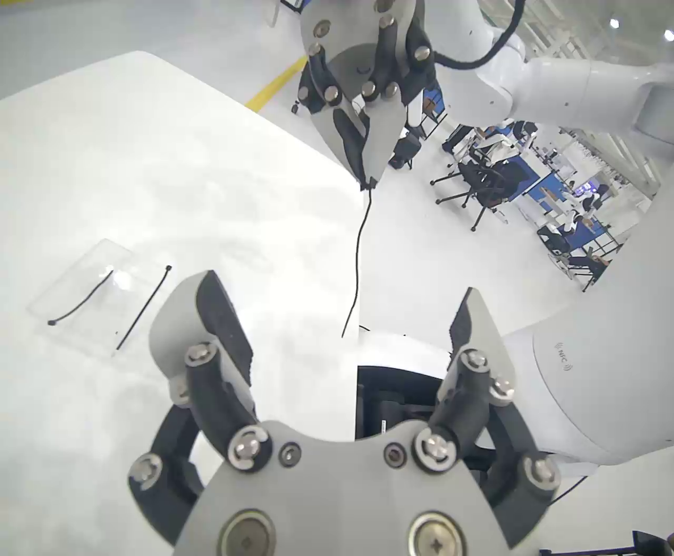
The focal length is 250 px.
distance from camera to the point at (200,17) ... 2.08 m
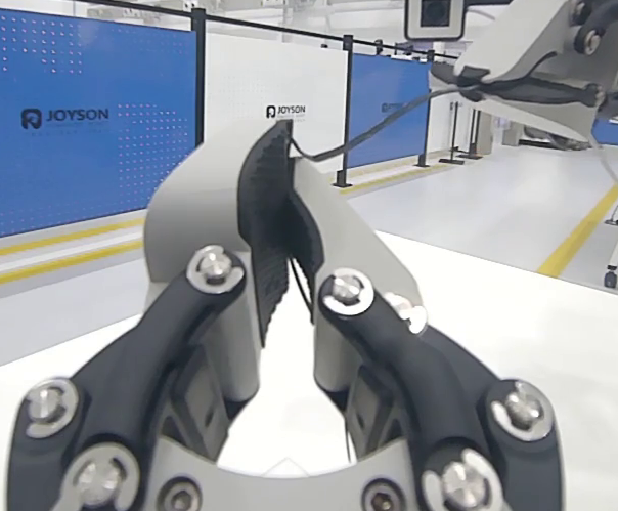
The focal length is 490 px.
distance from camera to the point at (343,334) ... 0.09 m
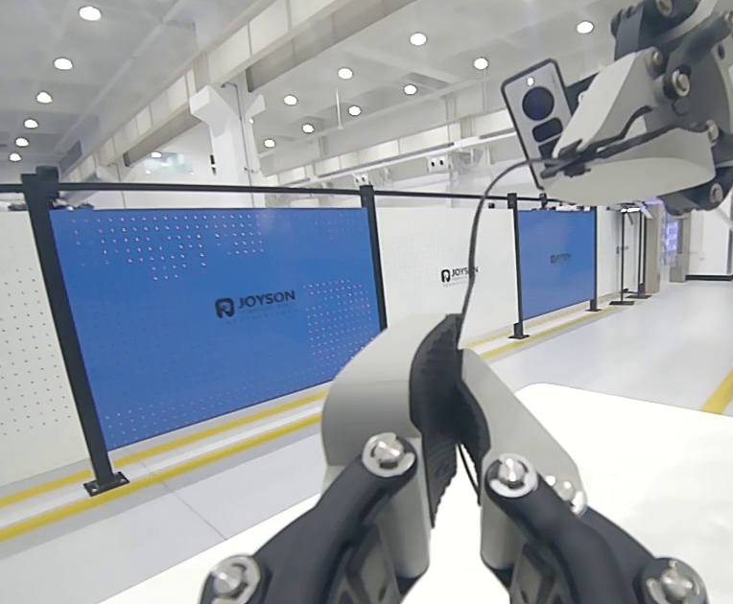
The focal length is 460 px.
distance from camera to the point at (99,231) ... 1.84 m
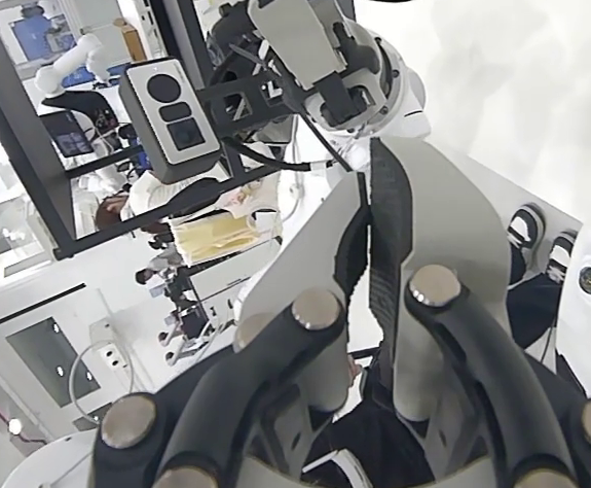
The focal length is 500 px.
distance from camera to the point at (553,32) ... 0.33 m
